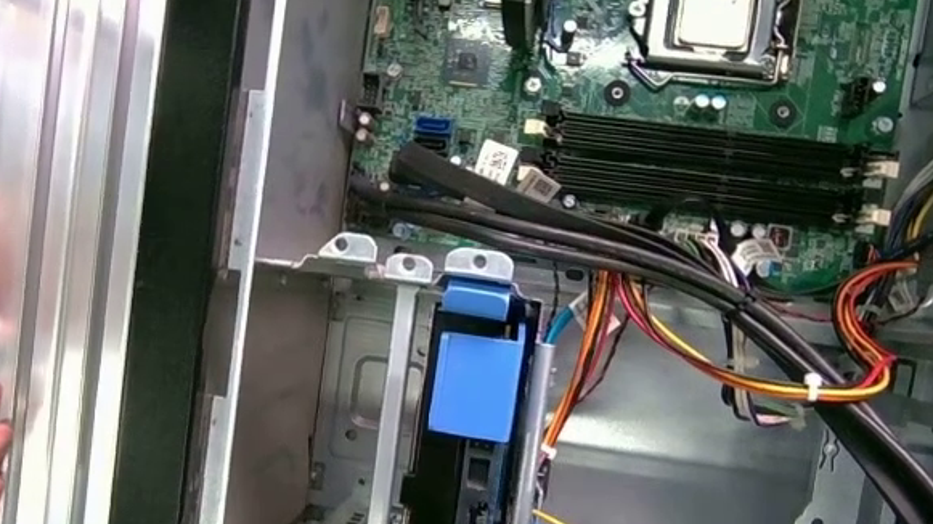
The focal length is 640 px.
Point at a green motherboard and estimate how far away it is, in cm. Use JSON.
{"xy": [442, 58], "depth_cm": 30.0}
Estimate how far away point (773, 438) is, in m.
0.31
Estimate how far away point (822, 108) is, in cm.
28.6
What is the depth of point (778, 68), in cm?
28.4
